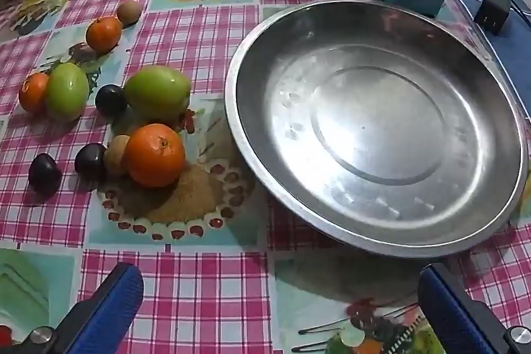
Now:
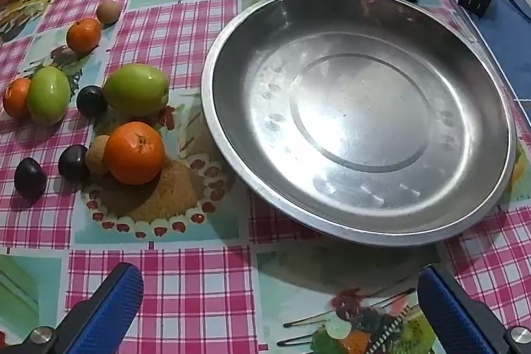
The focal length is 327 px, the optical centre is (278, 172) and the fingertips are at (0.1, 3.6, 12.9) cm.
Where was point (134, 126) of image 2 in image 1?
[156, 128]
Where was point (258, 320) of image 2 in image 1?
[273, 326]
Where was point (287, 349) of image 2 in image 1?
out of view
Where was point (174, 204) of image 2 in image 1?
[193, 208]
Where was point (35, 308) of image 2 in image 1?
[45, 305]
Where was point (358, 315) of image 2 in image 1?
[372, 324]
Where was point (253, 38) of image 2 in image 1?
[276, 46]
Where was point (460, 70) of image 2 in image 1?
[476, 88]
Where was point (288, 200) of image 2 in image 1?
[307, 207]
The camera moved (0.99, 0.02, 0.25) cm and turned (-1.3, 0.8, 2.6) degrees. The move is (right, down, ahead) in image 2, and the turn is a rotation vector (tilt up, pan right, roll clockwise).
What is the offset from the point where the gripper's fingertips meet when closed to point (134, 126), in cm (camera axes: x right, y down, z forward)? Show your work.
Match in image 1: (156, 128)
Lens distortion: too large to triangulate
Depth ≈ 18.8 cm
Right of the camera ≈ -8.9 cm
Down from the camera ≈ -2.9 cm
From the fingertips = (right, down, depth) − fingertips = (-8.9, -2.9, 18.8) − (0.1, 3.6, 12.9) = (-9.0, -6.5, 5.9) cm
Between the fingers? no
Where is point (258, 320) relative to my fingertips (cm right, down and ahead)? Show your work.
Match in image 1: (273, 326)
Lens distortion: too large to triangulate
Depth ≈ 16.4 cm
Right of the camera ≈ -1.1 cm
Down from the camera ≈ 8.0 cm
From the fingertips = (right, down, depth) − fingertips = (-1.1, 8.0, 16.4) − (0.1, 3.6, 12.9) = (-1.2, 4.4, 3.5) cm
Between the fingers? no
